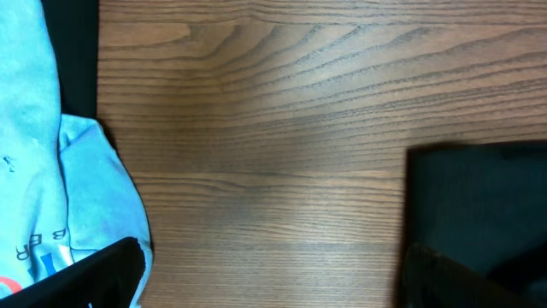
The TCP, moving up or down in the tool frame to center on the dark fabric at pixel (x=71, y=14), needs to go 76 mm up.
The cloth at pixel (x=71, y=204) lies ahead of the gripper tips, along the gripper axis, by 123 mm.
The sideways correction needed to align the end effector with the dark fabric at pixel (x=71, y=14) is 147 mm left.
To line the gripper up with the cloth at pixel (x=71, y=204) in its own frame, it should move 175 mm left and 71 mm down.
